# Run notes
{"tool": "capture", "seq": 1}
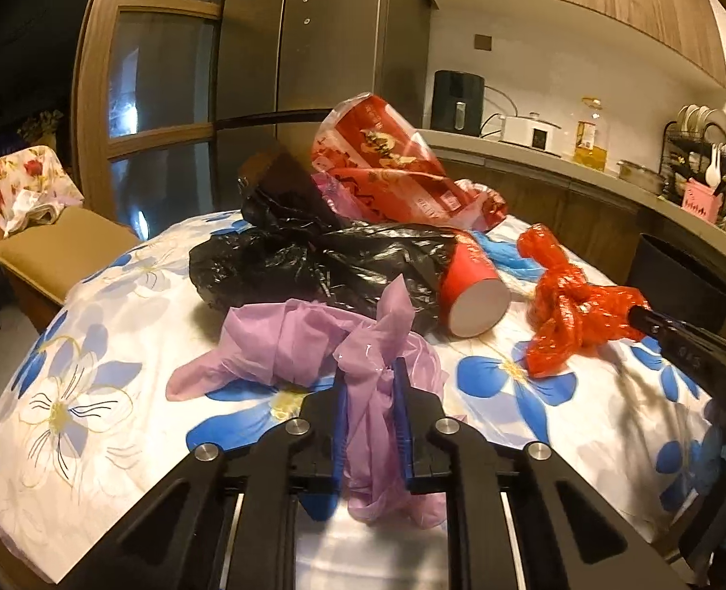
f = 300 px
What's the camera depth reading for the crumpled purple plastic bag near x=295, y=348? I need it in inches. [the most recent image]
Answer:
5.4 inches
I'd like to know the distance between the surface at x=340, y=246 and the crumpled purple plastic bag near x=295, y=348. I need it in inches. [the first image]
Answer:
3.4 inches
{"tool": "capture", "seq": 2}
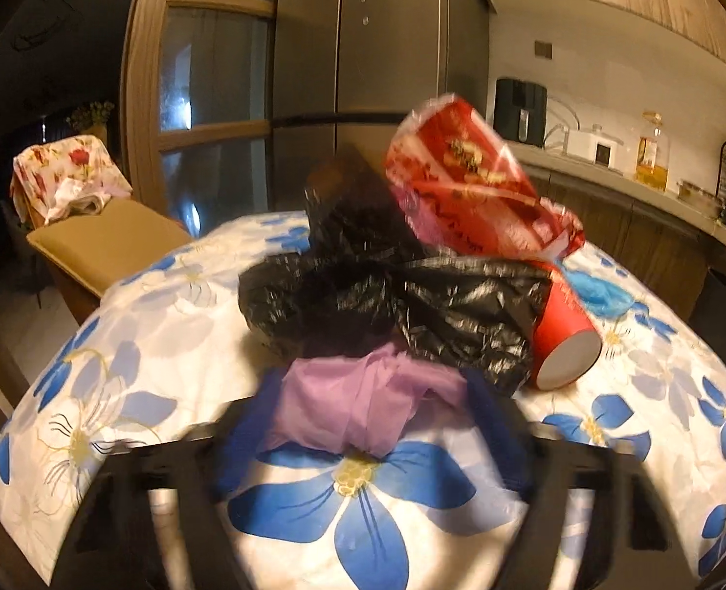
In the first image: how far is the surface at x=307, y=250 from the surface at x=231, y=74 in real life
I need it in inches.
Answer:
46.7 inches
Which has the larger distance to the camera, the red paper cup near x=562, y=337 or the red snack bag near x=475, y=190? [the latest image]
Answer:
The red snack bag
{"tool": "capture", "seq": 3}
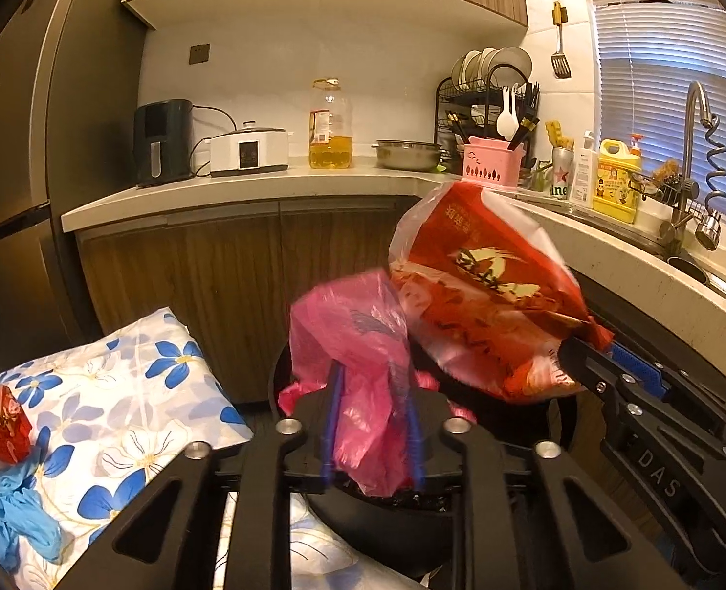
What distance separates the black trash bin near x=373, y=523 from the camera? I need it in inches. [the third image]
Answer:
4.9 inches
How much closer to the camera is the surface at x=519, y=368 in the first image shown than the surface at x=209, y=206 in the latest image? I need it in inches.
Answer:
17.4 inches
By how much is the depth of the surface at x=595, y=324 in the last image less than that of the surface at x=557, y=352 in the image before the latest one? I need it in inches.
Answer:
1.1 inches
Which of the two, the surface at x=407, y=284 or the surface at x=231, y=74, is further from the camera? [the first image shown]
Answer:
The surface at x=231, y=74
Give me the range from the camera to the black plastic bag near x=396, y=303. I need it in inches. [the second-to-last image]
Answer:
6.3 inches
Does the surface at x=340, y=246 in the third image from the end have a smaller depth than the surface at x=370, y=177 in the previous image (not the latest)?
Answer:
No
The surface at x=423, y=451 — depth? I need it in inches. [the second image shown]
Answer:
4.9 inches
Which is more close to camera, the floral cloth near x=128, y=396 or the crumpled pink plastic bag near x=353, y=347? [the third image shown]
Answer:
The crumpled pink plastic bag
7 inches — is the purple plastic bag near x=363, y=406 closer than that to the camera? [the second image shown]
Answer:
Yes
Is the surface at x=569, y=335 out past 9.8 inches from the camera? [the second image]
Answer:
No
